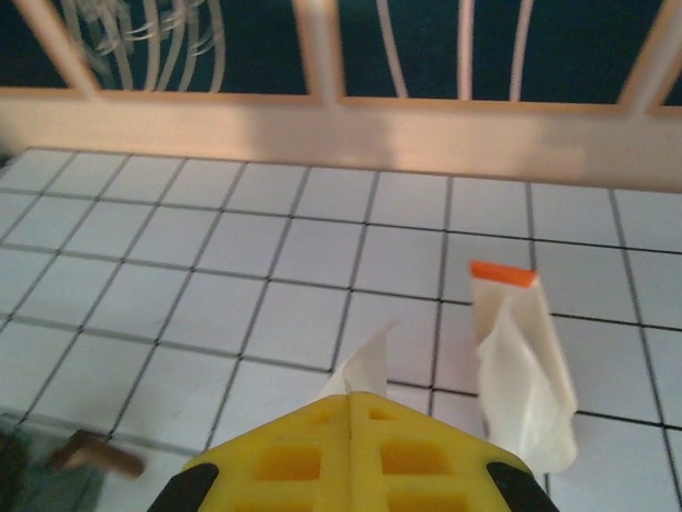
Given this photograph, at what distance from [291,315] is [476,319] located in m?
0.213

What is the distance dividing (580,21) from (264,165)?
42.0 centimetres

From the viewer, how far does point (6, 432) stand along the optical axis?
32.5cm

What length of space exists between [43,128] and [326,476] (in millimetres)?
817

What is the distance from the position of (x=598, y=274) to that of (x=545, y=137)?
0.571 ft

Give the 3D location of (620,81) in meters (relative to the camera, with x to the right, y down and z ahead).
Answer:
(0.294, -0.184, 0.454)

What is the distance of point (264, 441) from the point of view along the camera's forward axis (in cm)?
7.0

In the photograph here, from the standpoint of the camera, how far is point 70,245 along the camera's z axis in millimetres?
579

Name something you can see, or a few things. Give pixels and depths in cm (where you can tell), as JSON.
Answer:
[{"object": "orange filter packet", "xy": [515, 364], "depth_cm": 31.5}, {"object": "white coffee filter", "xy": [367, 364]}]

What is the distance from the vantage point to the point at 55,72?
1.940 feet

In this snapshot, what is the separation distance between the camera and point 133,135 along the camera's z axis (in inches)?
25.77

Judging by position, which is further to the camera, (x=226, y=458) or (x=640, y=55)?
(x=640, y=55)

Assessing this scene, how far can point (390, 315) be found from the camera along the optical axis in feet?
1.536

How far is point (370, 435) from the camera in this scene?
71 millimetres

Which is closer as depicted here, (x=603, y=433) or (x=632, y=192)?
(x=603, y=433)

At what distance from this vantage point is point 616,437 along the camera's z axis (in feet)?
1.227

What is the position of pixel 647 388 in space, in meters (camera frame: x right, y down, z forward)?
(0.283, 0.123, 0.396)

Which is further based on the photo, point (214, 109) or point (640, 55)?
point (214, 109)
